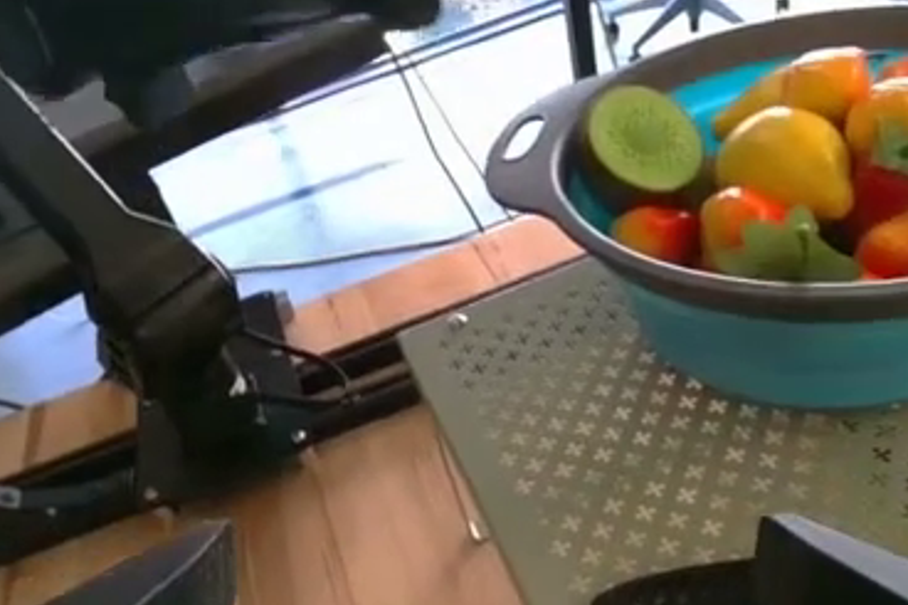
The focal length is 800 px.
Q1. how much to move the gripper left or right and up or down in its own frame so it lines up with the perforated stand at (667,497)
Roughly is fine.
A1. 7 centimetres to the right; 7 centimetres down.

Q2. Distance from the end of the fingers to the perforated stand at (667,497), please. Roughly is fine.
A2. 18 centimetres.

